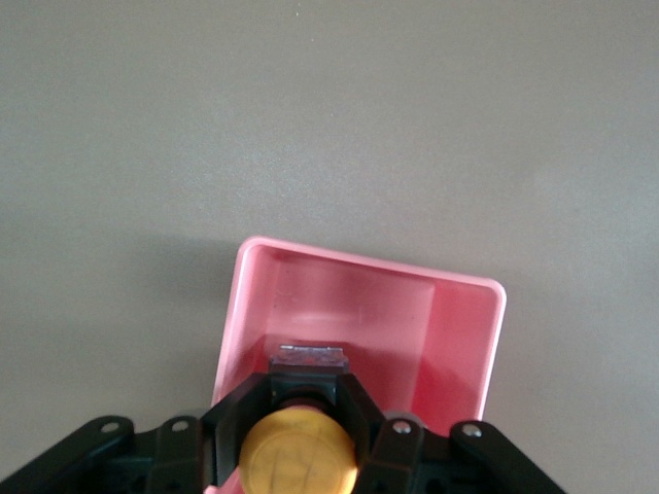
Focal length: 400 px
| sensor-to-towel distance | Can't see any towel |
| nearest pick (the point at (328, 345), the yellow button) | The yellow button |
